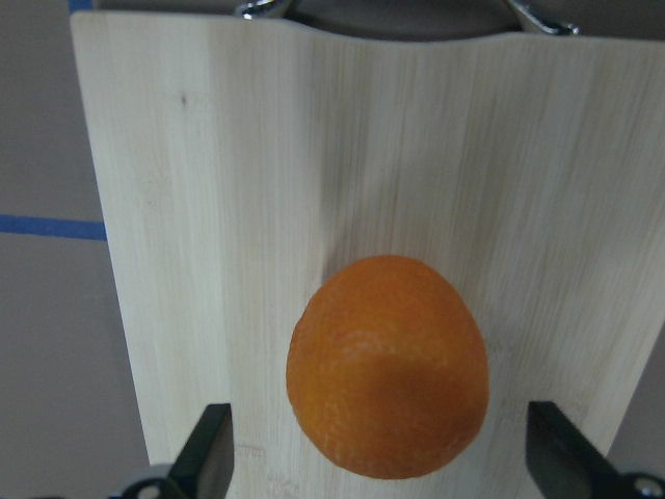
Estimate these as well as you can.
- I'm curious how wide the orange is. Give it in centimetres. Format: JSON
- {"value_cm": 7.2}
- From the camera, how far is the orange? Give it in centimetres. Format: JSON
- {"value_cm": 14.9}
